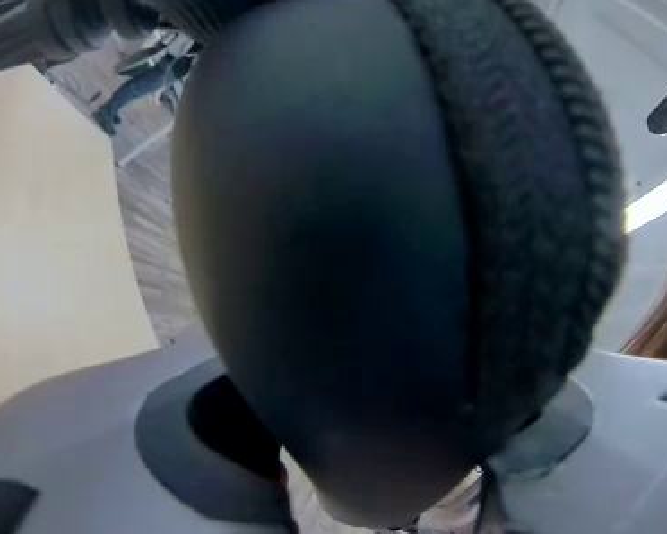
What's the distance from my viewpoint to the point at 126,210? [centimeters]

About 176.5 centimeters from the camera.

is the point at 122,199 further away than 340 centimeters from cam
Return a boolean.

false

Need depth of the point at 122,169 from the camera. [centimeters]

Estimated at 195.7 centimeters.

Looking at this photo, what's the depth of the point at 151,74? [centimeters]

It's 177.1 centimeters away.

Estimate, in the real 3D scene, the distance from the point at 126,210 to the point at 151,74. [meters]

Around 1.234 meters, point to point.

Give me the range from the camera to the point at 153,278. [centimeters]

It's 169.8 centimeters away.

